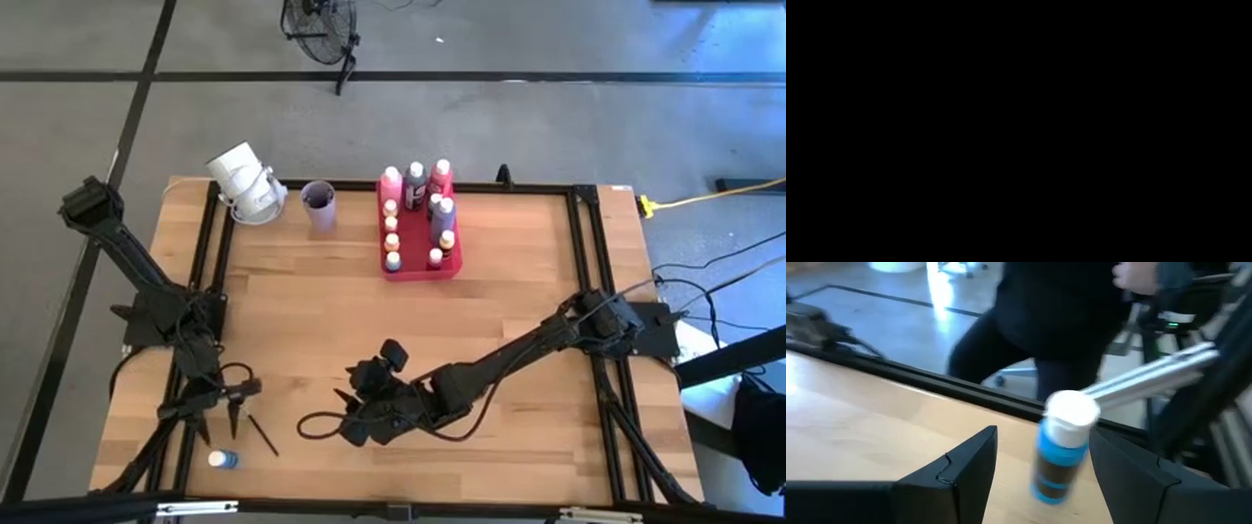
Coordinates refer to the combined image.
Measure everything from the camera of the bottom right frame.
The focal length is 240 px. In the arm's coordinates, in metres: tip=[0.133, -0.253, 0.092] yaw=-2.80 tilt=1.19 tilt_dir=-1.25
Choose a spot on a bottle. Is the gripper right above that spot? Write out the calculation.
Bottle: pixel (1059, 454)
Going straight down, the gripper lands at: (1028, 521)
Gap right in the image ≈ 0.014 m
Gap up in the image ≈ 0.012 m
Image right, in the arm's axes = (cos(yaw), sin(yaw)) = (cos(-2.80), sin(-2.80)) = (-0.942, -0.335)
Image up, in the arm's axes = (-sin(yaw), cos(yaw)) = (0.335, -0.942)
Move = gap right · image right + gap up · image up = 0.014 · (-0.942, -0.335) + 0.012 · (0.335, -0.942) = (-0.009, -0.016) m
New position = tip + move = (0.133, -0.253) + (-0.009, -0.016) = (0.124, -0.269) m
Distance to move = √((-0.009)² + (-0.016)²) = 0.018 m
Lined up (within 0.02 m)? 0.018 < 0.02, so yes
